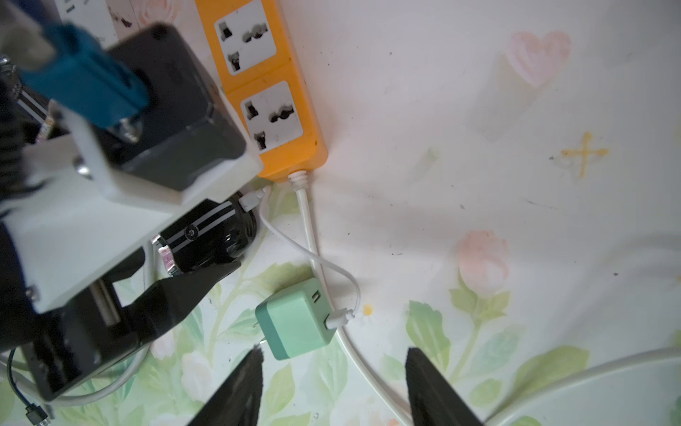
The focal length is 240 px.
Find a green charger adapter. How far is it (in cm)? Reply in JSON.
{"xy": [292, 315], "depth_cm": 16.1}
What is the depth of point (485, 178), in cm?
16.6
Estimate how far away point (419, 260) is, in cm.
17.6
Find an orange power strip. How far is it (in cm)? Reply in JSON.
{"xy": [244, 27], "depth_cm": 15.0}
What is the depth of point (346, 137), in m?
0.176
